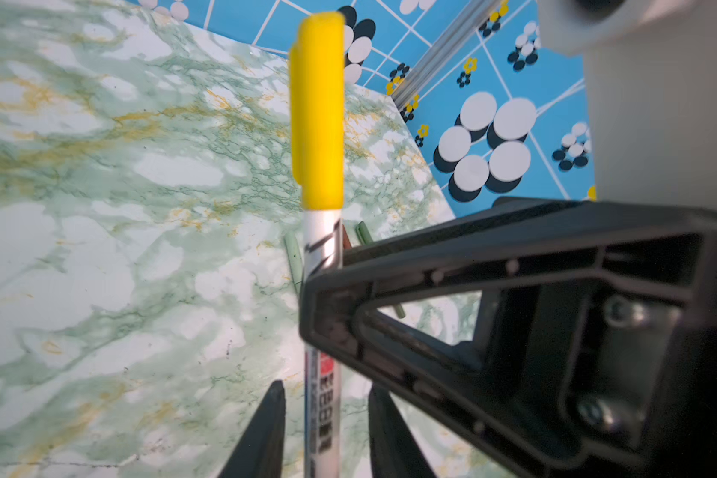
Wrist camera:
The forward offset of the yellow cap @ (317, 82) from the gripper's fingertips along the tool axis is 1.0 cm.
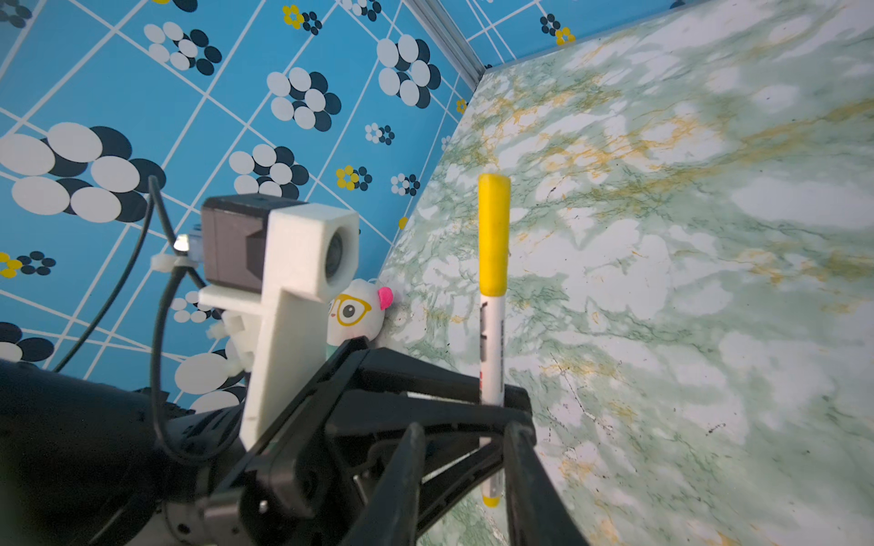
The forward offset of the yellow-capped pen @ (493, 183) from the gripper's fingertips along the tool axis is 4.6 cm.
